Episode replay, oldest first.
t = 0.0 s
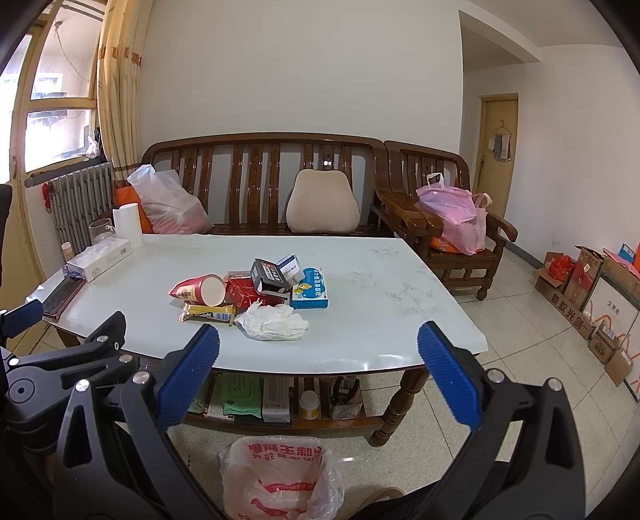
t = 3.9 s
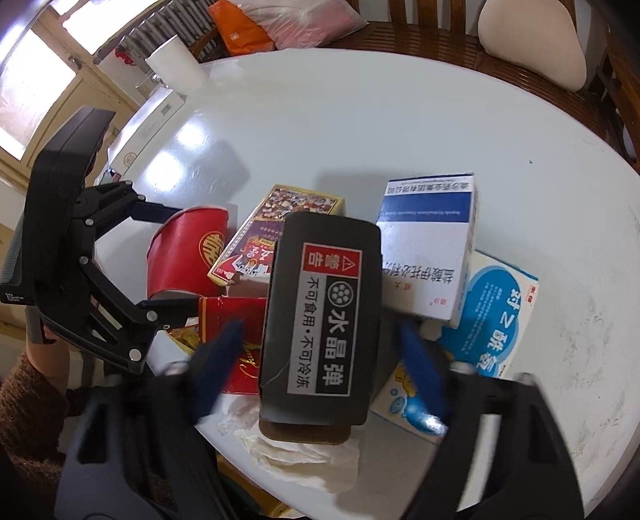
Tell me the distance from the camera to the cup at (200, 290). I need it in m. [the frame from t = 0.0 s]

about 0.35 m

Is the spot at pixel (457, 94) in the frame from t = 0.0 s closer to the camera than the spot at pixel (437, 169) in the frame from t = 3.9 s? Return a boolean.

false

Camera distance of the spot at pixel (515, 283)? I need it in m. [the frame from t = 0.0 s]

about 1.57 m

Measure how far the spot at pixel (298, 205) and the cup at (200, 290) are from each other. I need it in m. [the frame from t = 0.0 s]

about 1.05 m

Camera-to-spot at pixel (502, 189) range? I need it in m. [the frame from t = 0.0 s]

about 2.35 m

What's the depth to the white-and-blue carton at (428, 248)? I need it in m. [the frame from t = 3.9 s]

about 0.12 m

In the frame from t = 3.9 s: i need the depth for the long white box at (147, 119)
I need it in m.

about 0.32 m

